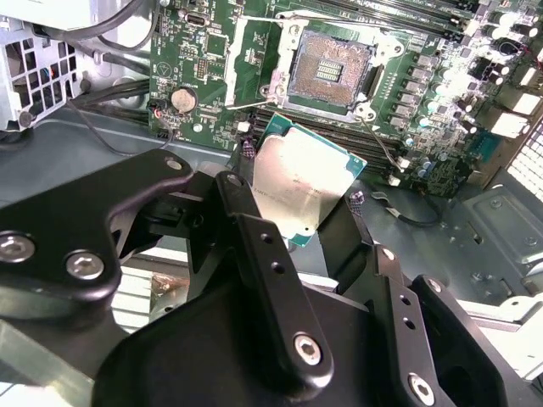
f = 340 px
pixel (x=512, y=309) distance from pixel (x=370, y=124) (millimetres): 175
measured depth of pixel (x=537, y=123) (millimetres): 258
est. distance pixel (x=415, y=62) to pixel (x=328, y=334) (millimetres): 255
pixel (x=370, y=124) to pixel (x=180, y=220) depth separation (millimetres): 190
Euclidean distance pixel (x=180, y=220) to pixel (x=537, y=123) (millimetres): 287
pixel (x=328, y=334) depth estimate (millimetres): 79
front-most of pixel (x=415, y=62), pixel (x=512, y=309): pixel (x=512, y=309)
